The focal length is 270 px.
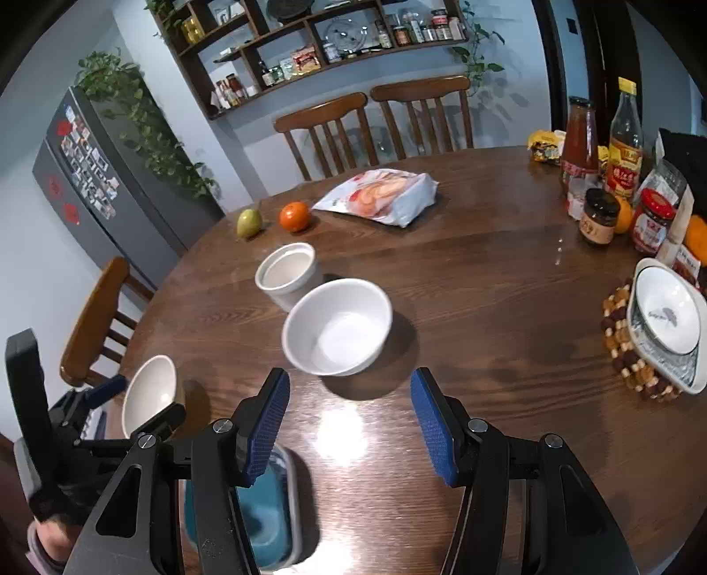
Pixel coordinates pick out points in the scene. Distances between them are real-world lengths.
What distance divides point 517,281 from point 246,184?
1476 millimetres

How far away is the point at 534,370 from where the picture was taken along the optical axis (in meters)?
0.22

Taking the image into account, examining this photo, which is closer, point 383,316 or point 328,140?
point 383,316

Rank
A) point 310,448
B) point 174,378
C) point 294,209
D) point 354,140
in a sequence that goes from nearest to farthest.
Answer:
point 310,448
point 174,378
point 294,209
point 354,140

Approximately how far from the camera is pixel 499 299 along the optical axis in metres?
0.28

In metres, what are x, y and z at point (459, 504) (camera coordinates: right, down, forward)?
(0.090, 0.168, 0.168)

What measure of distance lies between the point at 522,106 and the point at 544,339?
143.3 centimetres

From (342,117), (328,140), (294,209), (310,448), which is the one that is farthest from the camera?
(328,140)

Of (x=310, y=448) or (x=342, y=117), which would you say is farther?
(x=342, y=117)

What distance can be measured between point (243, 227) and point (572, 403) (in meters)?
0.62

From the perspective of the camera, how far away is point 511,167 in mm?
444

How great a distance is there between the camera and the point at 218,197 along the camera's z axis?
1381 mm

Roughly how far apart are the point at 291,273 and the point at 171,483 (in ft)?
1.07

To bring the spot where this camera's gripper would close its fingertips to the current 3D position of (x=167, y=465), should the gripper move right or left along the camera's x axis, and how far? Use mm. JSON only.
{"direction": "left", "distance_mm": 62}

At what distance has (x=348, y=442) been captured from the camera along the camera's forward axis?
237mm

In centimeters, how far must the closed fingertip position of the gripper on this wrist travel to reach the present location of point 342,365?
16.8

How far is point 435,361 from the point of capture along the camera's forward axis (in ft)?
0.86

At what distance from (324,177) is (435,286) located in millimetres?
1234

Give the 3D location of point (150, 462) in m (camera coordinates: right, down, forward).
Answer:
(-0.061, 0.048, 0.055)

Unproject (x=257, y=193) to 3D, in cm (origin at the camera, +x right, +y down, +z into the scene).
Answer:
(-54.8, -64.4, 144.7)

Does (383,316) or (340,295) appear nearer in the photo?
(383,316)

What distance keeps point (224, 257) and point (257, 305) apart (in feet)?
0.74

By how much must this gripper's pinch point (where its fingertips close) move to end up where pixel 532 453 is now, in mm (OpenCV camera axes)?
(59, 13, -64)

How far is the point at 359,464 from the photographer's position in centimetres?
22.0

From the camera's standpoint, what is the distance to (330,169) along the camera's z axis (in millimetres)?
1208

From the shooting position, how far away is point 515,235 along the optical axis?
1.088 feet

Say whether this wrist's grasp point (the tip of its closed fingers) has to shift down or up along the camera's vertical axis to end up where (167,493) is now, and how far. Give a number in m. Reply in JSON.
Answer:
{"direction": "down", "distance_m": 0.022}
